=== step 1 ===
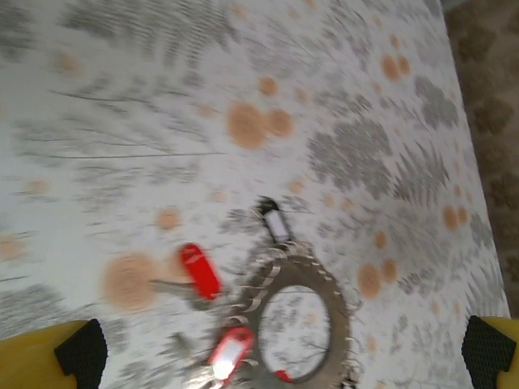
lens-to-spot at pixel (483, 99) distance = 66.7cm
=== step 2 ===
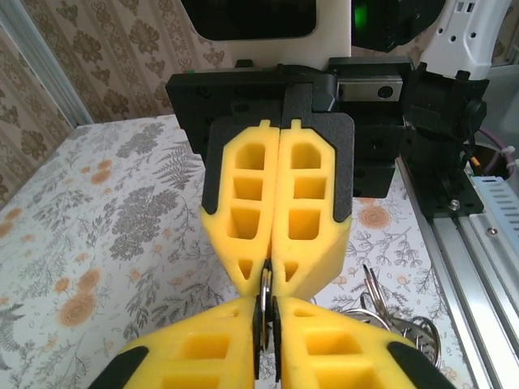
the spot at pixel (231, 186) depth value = 10.9cm
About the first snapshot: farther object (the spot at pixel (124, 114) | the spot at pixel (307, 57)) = The spot at pixel (307, 57)
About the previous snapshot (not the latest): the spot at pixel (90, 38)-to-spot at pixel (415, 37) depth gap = 29.8cm
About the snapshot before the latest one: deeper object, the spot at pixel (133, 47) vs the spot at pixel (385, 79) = The spot at pixel (385, 79)
